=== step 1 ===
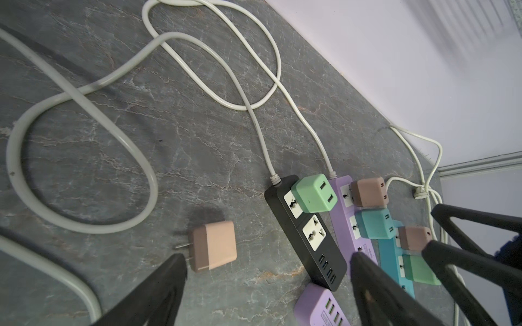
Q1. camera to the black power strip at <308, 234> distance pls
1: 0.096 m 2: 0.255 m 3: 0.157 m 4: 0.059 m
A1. 2

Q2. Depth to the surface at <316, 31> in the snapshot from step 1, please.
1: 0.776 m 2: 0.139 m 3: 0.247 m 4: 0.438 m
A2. 4

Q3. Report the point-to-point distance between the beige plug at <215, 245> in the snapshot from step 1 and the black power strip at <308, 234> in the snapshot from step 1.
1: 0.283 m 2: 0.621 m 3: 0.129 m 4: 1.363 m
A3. 3

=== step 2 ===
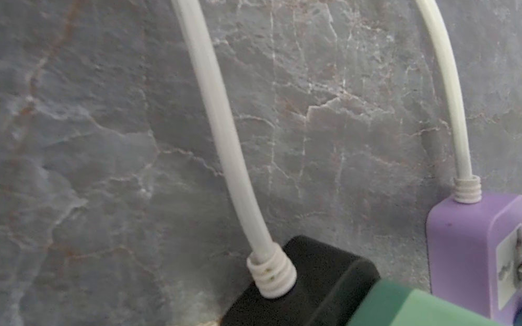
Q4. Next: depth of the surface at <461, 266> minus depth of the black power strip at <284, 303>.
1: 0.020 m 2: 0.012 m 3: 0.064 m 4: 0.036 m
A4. 3

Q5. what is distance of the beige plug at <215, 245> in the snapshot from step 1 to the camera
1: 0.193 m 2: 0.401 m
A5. 1

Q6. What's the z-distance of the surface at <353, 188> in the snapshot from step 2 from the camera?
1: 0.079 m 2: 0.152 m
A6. 2

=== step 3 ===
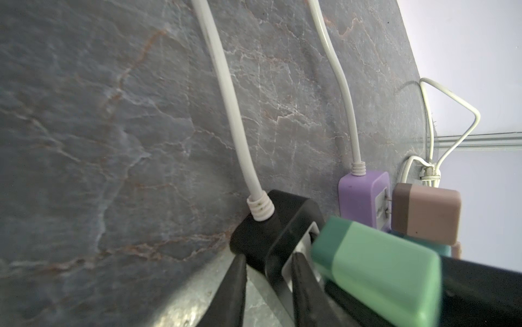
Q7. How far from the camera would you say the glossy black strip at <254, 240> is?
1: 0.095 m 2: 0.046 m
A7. 1

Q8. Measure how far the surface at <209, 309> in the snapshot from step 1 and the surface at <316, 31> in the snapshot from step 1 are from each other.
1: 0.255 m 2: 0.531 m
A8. 2

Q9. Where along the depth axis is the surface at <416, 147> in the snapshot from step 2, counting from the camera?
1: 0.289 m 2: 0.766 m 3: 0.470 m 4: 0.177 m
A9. 4

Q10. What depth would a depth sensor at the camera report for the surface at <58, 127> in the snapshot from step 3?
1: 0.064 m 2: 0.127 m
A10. 1

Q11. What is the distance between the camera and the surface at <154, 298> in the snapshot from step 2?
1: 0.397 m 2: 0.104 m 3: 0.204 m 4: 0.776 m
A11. 2

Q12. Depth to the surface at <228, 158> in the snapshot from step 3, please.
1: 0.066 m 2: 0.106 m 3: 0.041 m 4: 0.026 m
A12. 2

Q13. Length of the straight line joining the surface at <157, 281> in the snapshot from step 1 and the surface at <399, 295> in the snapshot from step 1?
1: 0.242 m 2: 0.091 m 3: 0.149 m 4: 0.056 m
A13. 2

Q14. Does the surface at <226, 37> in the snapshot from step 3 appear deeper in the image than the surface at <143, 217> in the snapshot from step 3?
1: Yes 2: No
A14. 1

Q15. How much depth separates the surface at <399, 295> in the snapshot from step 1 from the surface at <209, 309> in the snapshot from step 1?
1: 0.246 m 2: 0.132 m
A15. 2

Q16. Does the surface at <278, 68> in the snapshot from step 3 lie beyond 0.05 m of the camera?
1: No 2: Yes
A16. 2

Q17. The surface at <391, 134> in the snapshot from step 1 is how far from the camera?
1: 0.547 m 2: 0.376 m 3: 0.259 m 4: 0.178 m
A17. 1

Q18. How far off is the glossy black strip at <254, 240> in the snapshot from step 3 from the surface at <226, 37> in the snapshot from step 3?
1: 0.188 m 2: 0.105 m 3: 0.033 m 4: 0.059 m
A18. 2

